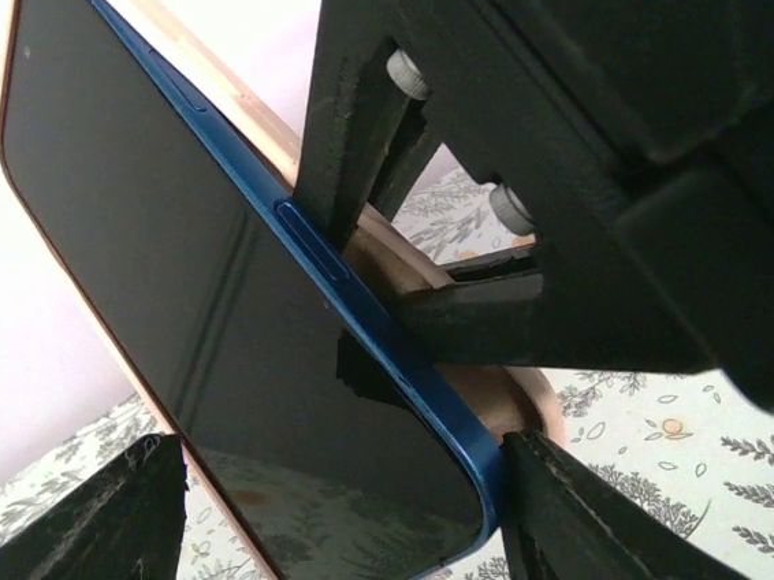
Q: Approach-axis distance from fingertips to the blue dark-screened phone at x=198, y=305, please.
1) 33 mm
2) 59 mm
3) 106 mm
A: 1) 33 mm
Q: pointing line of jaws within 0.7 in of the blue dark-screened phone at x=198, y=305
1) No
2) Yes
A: 1) No
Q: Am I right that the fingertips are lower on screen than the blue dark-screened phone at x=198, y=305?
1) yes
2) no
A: 1) yes
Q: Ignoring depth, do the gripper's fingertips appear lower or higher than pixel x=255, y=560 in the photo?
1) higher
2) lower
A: 1) higher
